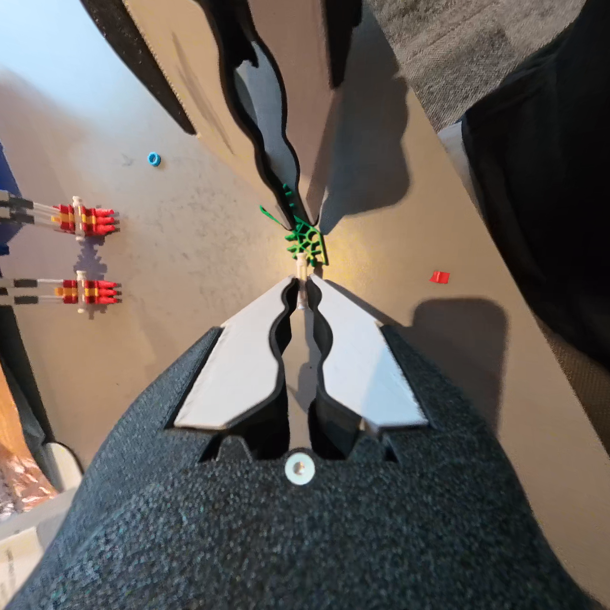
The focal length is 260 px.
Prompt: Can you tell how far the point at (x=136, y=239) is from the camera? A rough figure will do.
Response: The depth is 21 cm.

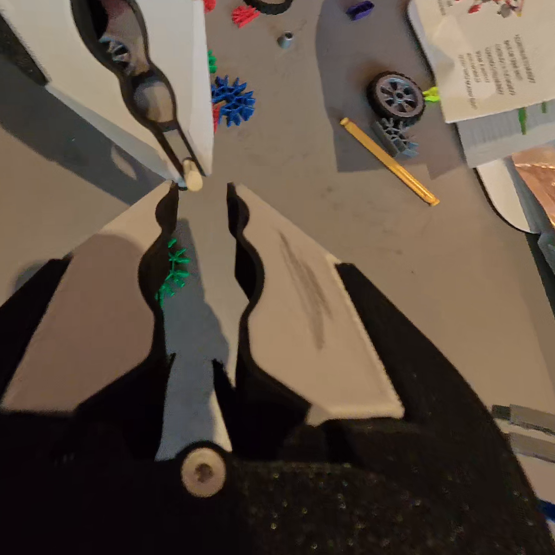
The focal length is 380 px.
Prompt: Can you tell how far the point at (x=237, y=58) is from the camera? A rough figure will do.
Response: The depth is 26 cm.

